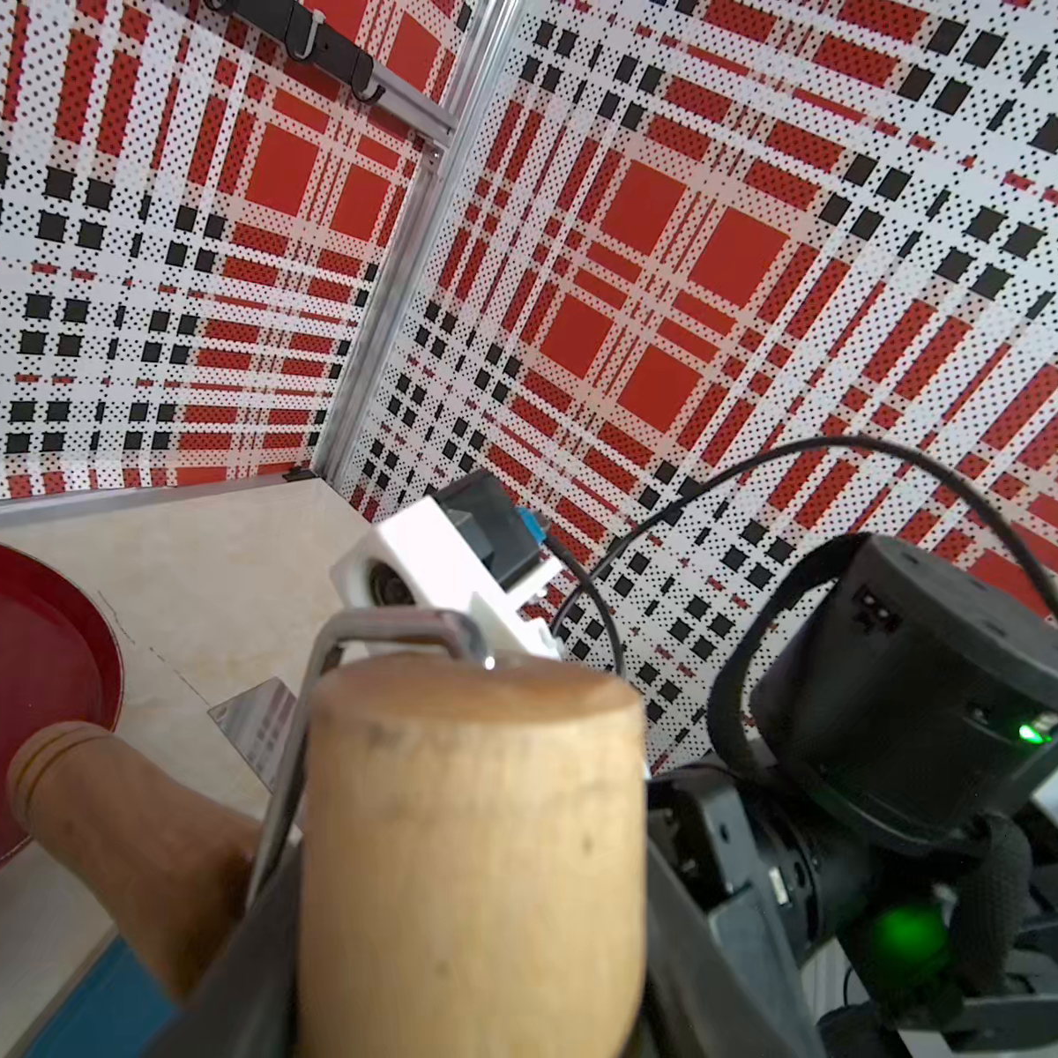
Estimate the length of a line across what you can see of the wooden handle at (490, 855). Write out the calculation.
Actual span ~ 3.8 cm
Edges: (303, 855), (644, 855)
Span in the image = 644 - 303 = 341 px
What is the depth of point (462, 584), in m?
0.140
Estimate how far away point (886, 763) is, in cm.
15.2
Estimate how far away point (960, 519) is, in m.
0.551
